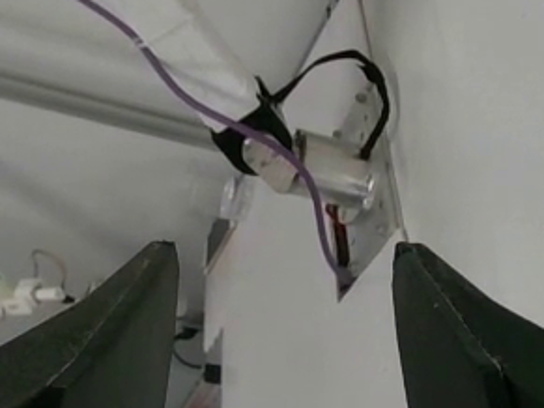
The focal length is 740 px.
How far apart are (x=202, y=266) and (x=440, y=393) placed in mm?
1282

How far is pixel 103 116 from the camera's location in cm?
112.8

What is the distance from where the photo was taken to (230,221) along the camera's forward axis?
1216mm

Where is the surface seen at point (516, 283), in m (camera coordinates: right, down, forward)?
(0.164, 0.053, 0.491)

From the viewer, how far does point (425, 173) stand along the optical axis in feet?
2.114

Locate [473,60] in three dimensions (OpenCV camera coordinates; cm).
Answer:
(16.9, -12.0, 60.4)

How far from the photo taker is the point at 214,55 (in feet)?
2.095

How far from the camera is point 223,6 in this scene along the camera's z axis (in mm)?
1012

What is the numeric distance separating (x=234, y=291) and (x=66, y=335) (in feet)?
3.448

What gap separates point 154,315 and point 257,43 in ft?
3.195

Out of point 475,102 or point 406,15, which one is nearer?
point 475,102

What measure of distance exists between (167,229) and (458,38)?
80.5cm

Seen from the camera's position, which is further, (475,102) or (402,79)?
(402,79)

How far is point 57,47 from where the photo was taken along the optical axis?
1.043m

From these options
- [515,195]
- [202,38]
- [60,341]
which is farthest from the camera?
[202,38]

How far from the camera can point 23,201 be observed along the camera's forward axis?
4.177 ft

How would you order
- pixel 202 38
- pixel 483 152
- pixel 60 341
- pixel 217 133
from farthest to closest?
1. pixel 217 133
2. pixel 202 38
3. pixel 483 152
4. pixel 60 341

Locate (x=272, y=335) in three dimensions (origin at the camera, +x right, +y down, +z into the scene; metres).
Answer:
(0.001, 0.162, 0.930)

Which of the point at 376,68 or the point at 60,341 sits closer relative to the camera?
the point at 60,341

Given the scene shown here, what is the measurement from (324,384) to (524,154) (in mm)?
341

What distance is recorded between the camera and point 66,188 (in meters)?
1.251

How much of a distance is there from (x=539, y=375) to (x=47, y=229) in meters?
1.321

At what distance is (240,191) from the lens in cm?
118.5
